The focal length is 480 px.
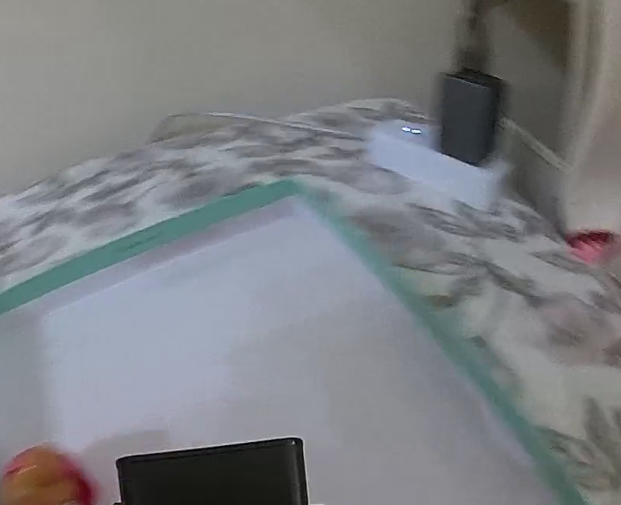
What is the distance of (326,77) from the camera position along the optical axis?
0.539 meters

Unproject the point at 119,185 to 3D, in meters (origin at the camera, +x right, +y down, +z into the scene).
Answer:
(-0.172, -0.070, 0.420)

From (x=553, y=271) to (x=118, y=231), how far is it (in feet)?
1.056

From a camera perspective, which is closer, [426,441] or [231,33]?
[426,441]

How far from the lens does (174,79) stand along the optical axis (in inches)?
19.27

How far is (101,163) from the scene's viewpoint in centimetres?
46.6

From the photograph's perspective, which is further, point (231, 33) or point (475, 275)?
point (231, 33)

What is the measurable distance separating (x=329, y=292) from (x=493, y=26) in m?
0.482

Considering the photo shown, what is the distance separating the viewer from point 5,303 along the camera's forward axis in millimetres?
266

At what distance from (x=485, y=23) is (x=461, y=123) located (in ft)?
1.016

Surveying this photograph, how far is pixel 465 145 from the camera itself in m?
0.348

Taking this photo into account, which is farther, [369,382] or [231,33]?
[231,33]

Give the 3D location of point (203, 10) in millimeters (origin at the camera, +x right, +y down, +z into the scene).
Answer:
(-96, -267, 460)

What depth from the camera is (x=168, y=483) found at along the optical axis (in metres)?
0.085

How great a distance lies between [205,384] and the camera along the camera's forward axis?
0.233 m

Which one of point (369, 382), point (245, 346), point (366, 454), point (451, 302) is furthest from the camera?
point (451, 302)

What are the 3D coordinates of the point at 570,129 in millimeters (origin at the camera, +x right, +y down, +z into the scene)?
(243, -130, 392)

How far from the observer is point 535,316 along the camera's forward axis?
0.269 m

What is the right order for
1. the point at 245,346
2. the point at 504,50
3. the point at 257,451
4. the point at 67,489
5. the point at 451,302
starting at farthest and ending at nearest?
1. the point at 504,50
2. the point at 451,302
3. the point at 245,346
4. the point at 67,489
5. the point at 257,451

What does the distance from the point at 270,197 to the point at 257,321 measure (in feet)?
0.340

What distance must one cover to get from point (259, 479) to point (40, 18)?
1.668 ft

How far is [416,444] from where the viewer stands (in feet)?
0.661

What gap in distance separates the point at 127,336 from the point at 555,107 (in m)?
0.666
